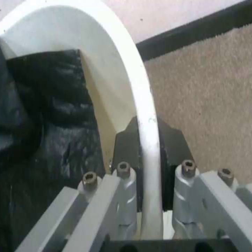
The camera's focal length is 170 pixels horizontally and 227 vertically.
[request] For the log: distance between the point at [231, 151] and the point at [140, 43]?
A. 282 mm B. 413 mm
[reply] A. 282 mm
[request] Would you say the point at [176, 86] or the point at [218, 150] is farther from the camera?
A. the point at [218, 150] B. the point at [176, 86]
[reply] B. the point at [176, 86]
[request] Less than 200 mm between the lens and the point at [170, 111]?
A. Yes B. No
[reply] B. No
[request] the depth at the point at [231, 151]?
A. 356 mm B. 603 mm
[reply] A. 356 mm
